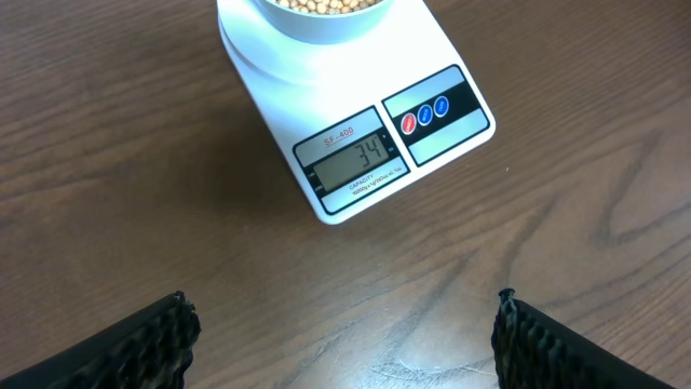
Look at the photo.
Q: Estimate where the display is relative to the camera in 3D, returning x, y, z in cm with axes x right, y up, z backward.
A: [1.2, 2.8, -24.9]
